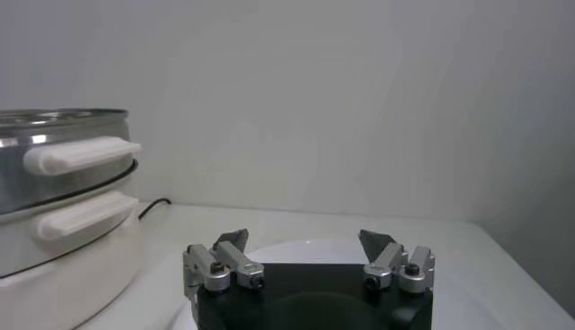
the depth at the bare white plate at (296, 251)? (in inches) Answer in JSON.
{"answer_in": 16.5}
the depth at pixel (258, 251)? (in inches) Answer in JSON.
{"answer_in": 15.9}
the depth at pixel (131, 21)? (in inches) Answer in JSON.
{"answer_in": 22.6}
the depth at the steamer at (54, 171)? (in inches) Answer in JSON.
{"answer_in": 9.8}
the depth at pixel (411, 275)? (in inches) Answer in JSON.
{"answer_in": 5.8}
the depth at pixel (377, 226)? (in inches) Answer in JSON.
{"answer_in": 21.2}
